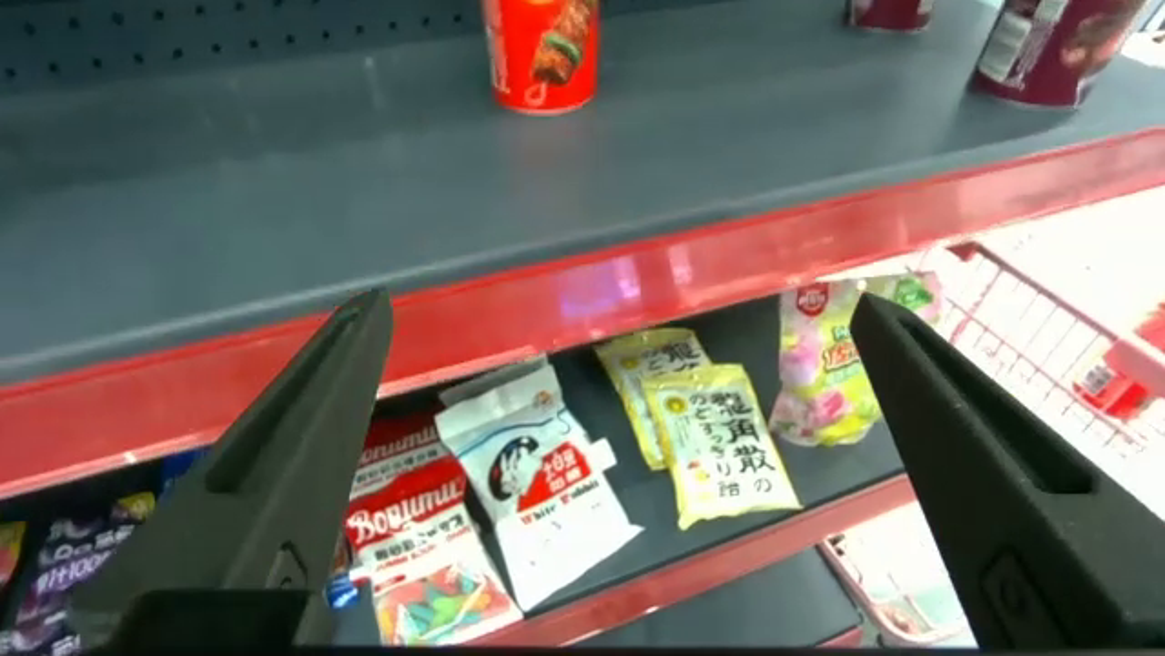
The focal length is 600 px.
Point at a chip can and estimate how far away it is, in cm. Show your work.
Position in the image: (539, 30)
Opposite edges: (490, 57), (596, 57)
Apparent span = 596 − 490 = 106 px
Physical span ≈ 6.4 cm
Depth = focal length × physical span ÷ apparent span = 600 × 6.4 ÷ 106 = 36.2 cm
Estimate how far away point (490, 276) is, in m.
0.257
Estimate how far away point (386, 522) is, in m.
0.570
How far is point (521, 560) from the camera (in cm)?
57.1
